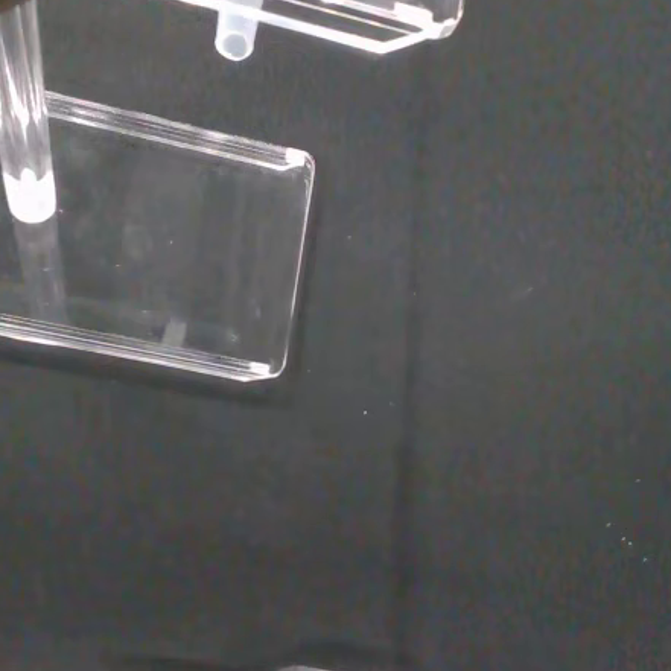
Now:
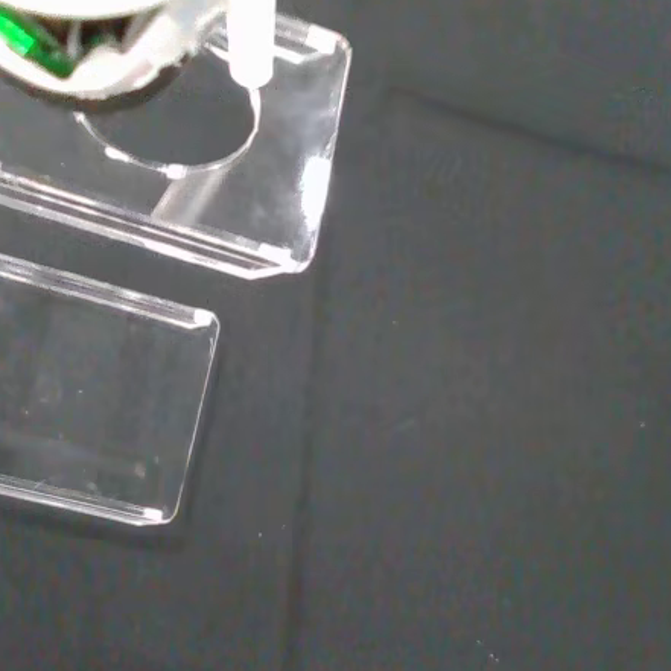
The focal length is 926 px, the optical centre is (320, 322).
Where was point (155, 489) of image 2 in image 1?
[260, 342]
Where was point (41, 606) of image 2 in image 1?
[150, 466]
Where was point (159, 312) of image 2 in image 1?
[247, 154]
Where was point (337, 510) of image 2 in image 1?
[453, 359]
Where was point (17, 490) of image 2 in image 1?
[114, 347]
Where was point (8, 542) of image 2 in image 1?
[110, 402]
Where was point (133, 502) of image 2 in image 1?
[237, 357]
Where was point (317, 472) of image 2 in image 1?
[429, 320]
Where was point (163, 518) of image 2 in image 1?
[271, 372]
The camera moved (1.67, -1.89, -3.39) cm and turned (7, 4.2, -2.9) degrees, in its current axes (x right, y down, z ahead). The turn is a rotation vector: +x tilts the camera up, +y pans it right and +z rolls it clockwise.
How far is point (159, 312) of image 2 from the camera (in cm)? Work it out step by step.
In image 1: (247, 154)
Lens distortion: small
Corrected for the turn = (247, 154) rotated by (-7, -4.2, 2.9) degrees = (185, 263)
Disparity in y = 263 − 312 = -49 px
Pixels from centre = 263 − 322 = -59 px
Depth = (focal length × move down − pixels from centre × move ahead) ÷ disparity = (926 × (-1.89) − (-59) × (-3.39)) ÷ (-49) = (-1750.14 − 200.01) ÷ (-49) = -1950.15 ÷ (-49) = 39.8 cm
